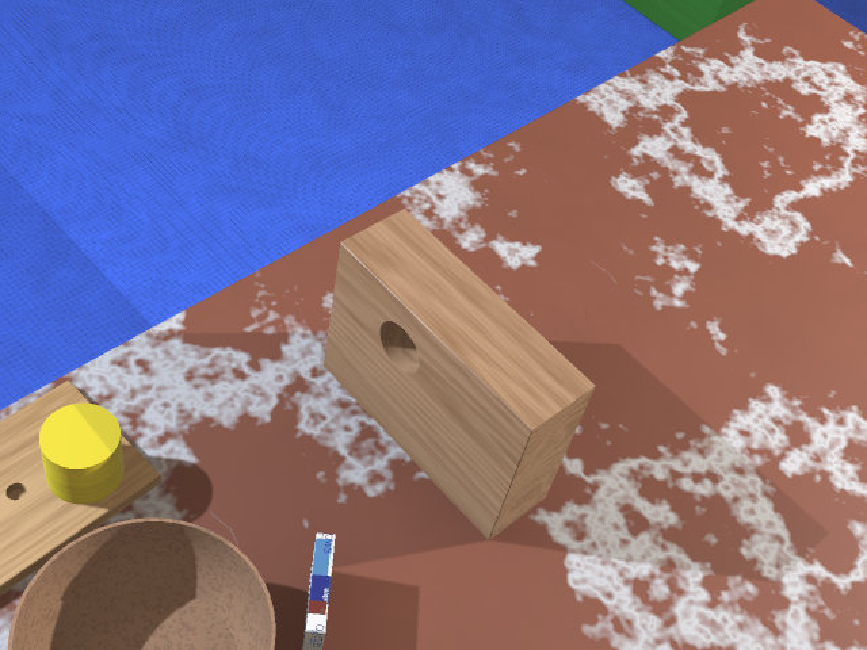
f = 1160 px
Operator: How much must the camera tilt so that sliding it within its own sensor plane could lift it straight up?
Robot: About 50°
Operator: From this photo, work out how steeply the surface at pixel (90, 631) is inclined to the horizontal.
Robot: About 0°
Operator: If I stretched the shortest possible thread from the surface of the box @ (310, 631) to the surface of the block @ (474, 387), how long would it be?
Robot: About 9cm
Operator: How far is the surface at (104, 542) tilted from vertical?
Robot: About 4°
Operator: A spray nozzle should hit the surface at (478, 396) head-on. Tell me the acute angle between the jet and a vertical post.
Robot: About 90°
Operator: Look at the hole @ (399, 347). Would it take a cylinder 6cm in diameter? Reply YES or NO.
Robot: NO
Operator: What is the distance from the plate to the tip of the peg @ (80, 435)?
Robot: About 4cm
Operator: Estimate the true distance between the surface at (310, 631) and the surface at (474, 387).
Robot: About 15cm
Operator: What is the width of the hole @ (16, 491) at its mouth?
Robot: About 1cm
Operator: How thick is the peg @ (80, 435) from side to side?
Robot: About 4cm
